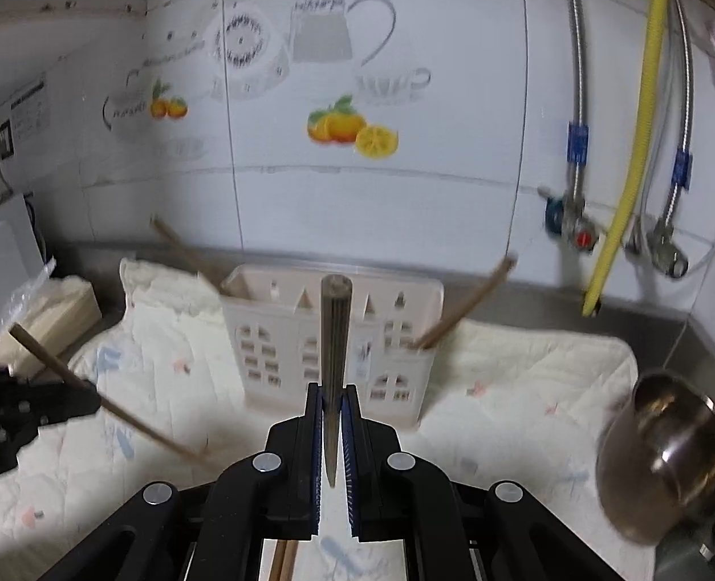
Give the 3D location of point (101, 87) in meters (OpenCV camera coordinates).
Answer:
(-0.374, -0.316, 0.355)

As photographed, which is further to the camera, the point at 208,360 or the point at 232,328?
the point at 208,360

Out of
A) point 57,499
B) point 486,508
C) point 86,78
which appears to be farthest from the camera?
point 86,78

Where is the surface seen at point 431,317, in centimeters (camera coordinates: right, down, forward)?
(6.9, 2.4, 32.1)

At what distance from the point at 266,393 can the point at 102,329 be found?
36.8 cm

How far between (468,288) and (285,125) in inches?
10.96

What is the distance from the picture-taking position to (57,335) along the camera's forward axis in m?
0.407

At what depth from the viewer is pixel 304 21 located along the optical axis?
293 millimetres

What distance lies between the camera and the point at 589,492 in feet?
0.833

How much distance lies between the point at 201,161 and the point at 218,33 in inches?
6.73

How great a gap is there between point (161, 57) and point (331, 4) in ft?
0.760

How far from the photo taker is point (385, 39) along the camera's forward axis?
291mm

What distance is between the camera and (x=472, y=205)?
36.4 cm

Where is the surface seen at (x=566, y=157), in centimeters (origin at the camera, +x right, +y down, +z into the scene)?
(22.6, -14.4, 30.9)

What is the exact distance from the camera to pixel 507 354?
39.1 cm

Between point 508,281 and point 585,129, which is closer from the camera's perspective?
point 585,129

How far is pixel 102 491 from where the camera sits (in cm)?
23.7

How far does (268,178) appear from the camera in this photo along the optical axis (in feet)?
1.298

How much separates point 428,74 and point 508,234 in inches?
7.60

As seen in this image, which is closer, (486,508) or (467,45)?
(486,508)

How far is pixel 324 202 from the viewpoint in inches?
15.69

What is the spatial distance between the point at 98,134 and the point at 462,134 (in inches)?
20.47

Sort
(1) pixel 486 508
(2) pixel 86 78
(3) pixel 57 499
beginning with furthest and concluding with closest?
(2) pixel 86 78
(3) pixel 57 499
(1) pixel 486 508
